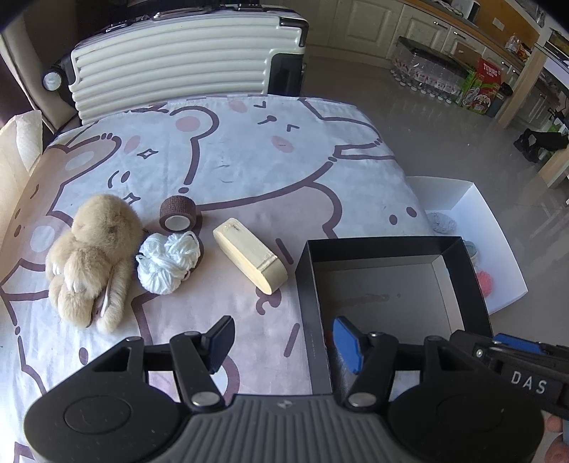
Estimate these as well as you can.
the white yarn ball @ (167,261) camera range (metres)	0.25
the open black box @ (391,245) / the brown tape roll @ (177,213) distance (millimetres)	237
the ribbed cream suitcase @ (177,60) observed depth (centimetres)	36
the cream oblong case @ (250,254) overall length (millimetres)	89
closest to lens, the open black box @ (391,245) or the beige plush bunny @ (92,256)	beige plush bunny
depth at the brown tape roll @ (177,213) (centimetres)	27
